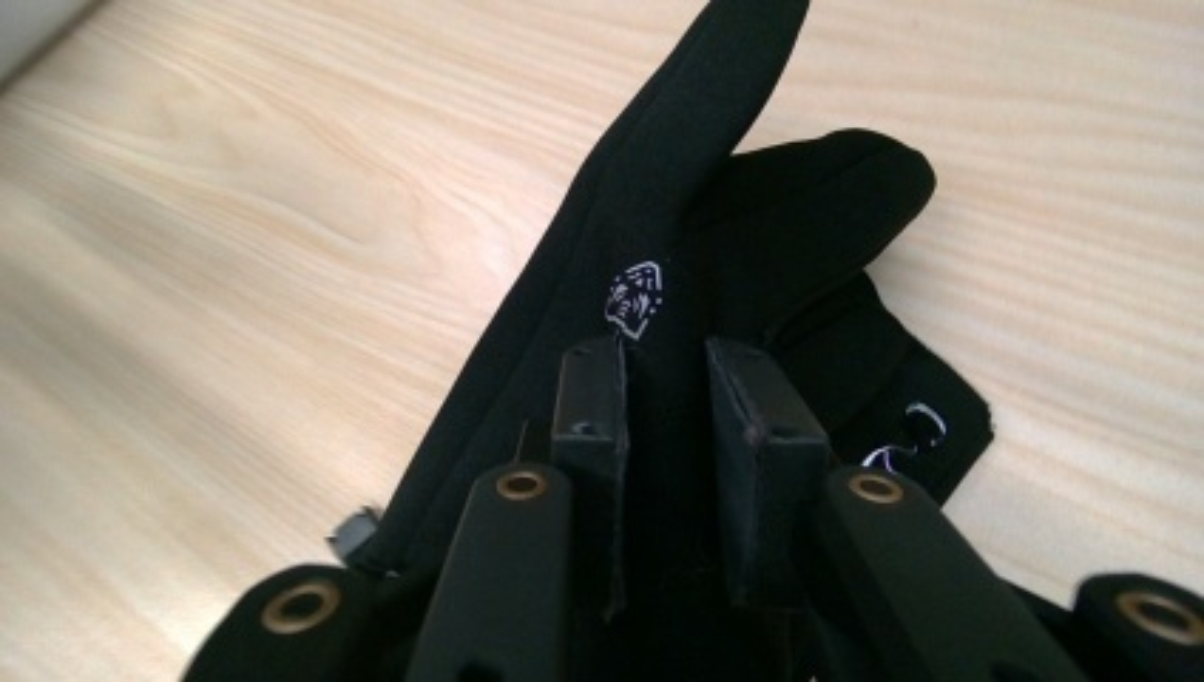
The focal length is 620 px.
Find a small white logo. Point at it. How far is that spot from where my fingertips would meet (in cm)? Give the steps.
Where the fingertips would meet: at (650, 377), depth ≈ 11.2 cm
Small white logo: at (634, 305), depth ≈ 9.8 cm
Forward = object depth - fingertip depth = 9.8 - 11.2 = -1.4 cm
Right of the fingertips ≈ -0.4 cm
Down from the fingertips ≈ -1.2 cm
Distance = sqrt(forward^2 + right^2 + down^2) = sqrt((-1.4)^2 + (-0.4)^2 + (-1.2)^2) = 1.9 cm
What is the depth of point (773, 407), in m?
0.077
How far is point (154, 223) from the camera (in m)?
0.233
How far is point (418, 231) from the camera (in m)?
0.211
